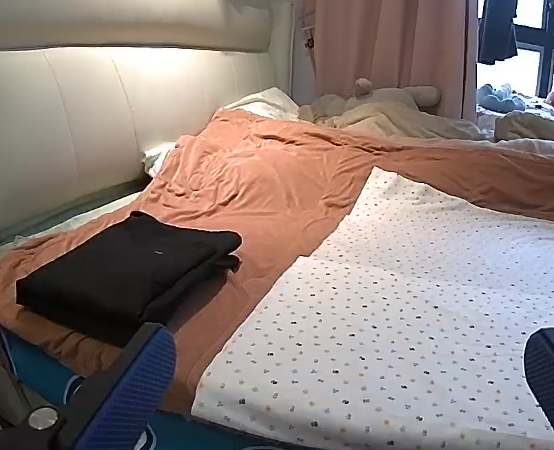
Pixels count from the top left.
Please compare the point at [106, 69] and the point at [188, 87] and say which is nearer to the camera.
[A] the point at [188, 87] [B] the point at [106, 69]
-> B
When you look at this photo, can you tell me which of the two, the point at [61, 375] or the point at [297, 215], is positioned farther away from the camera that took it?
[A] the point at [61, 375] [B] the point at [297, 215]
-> B
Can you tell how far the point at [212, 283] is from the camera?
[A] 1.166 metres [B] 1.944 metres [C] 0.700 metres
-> C
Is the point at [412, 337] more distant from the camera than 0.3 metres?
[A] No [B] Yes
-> B
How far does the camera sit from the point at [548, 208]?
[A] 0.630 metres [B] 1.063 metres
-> B
